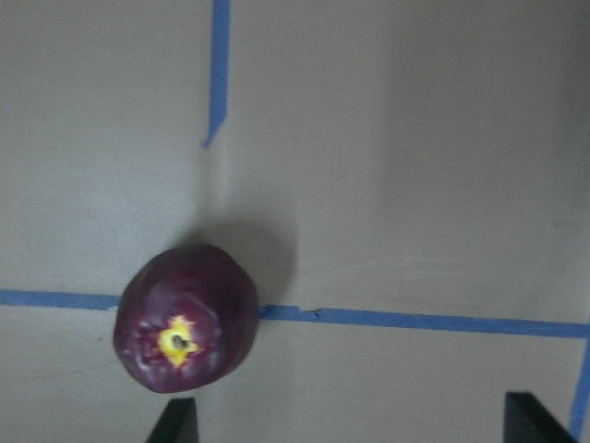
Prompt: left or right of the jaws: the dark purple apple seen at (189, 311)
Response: left

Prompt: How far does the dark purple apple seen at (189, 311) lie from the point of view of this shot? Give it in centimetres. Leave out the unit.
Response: 24.3

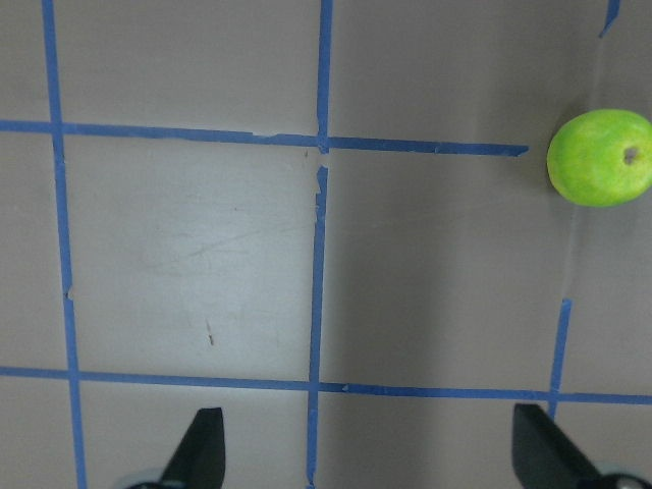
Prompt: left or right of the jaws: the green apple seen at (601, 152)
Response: right

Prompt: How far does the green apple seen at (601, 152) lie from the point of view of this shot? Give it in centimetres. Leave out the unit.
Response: 36.6

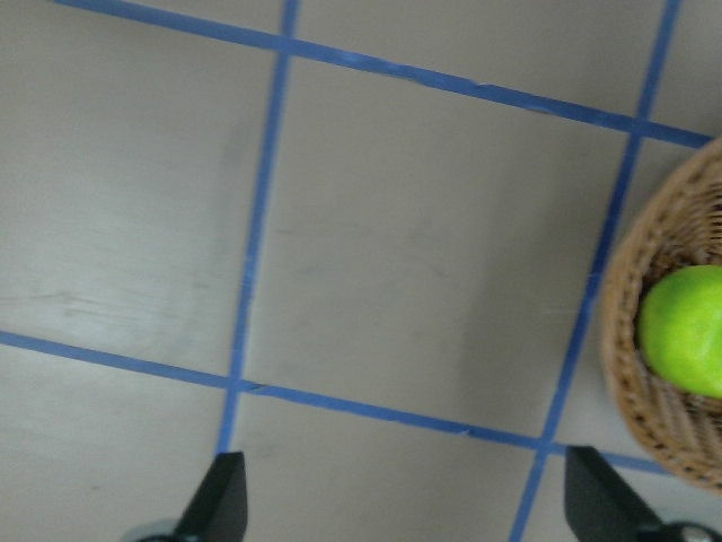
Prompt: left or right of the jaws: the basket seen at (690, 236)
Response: right

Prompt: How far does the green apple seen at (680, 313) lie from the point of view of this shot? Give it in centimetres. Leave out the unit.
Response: 31.3

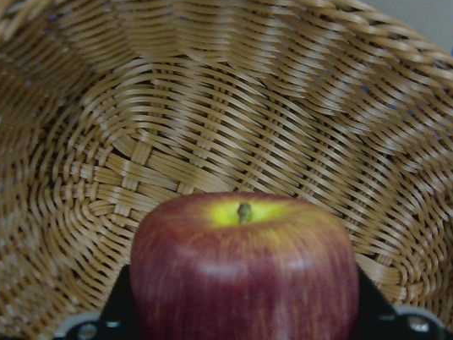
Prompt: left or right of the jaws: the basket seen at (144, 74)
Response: left

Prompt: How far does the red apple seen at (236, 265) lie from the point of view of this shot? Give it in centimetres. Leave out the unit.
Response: 11.8

